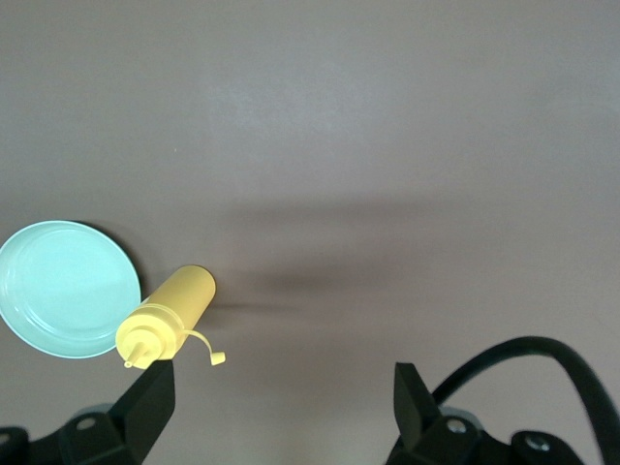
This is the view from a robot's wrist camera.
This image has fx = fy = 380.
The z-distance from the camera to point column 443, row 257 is 20.8 inches.
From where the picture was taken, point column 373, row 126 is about 19.2 inches away.
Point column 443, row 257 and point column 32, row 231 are 22.0 inches apart.
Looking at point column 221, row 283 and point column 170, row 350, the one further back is point column 221, row 283.
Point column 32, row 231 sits 19.4 inches from the camera.
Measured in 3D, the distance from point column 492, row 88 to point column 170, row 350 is 19.4 inches.
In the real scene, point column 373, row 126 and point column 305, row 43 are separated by 5.3 inches, point to point.
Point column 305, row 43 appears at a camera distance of 18.3 inches.
